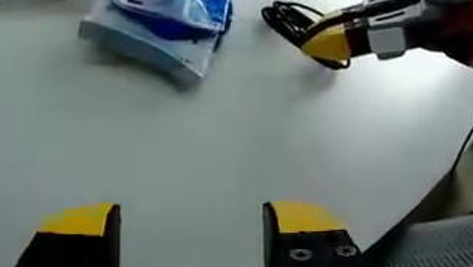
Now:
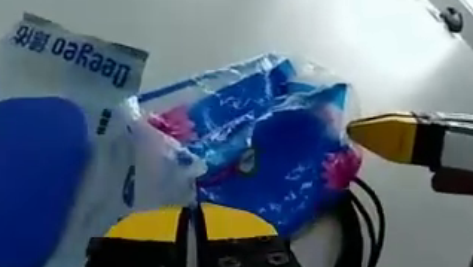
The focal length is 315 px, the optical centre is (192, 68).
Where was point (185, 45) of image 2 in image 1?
out of view
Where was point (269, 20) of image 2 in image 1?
out of view
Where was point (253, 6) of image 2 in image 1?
out of view
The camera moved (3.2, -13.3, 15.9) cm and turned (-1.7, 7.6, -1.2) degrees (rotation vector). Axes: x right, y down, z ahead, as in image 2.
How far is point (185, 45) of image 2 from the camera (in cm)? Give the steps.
In image 1: out of view, so can't triangulate
Depth ~ 27.8 cm
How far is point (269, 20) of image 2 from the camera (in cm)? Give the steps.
In image 1: out of view, so can't triangulate
Depth ~ 37.3 cm
